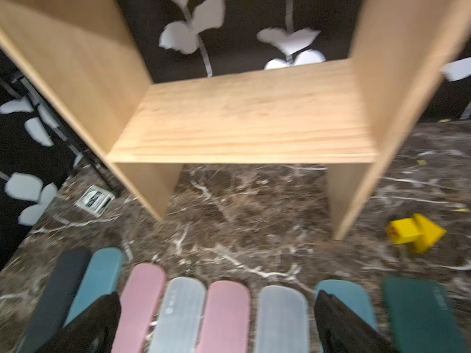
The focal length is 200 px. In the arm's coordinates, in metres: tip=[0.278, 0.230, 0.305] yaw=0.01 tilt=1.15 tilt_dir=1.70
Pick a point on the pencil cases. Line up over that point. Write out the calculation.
Pencil cases: at (225, 317)
Spot straight below the gripper: (263, 343)
Error right in the picture ~ -0.059 m
Error up in the picture ~ 0.034 m
Picture right, in the arm's axes = (cos(yaw), sin(yaw)) = (cos(0.01), sin(0.01)) = (1.000, 0.010)
Picture up, in the arm's axes = (-sin(yaw), cos(yaw)) = (-0.010, 1.000)
Move = error right * picture right + error up * picture up = -0.059 * (1.000, 0.010) + 0.034 * (-0.010, 1.000) = (-0.059, 0.033) m
Target = tip + move = (0.278, 0.230) + (-0.059, 0.033) = (0.219, 0.263) m
Distance to move = sqrt((-0.059)**2 + 0.033**2) = 0.068 m
Lined up already (within 0.02 m)? 0.068 >= 0.02, so no
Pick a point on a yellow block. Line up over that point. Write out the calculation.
Yellow block: at (413, 232)
Spot straight below the gripper: (263, 343)
Error right in the picture ~ 0.263 m
Error up in the picture ~ 0.136 m
Picture right, in the arm's axes = (cos(yaw), sin(yaw)) = (cos(0.01), sin(0.01)) = (1.000, 0.010)
Picture up, in the arm's axes = (-sin(yaw), cos(yaw)) = (-0.010, 1.000)
Move = error right * picture right + error up * picture up = 0.263 * (1.000, 0.010) + 0.136 * (-0.010, 1.000) = (0.262, 0.139) m
Target = tip + move = (0.278, 0.230) + (0.262, 0.139) = (0.540, 0.369) m
Distance to move = sqrt(0.262**2 + 0.139**2) = 0.297 m
Lined up already (within 0.02 m)? 0.297 >= 0.02, so no
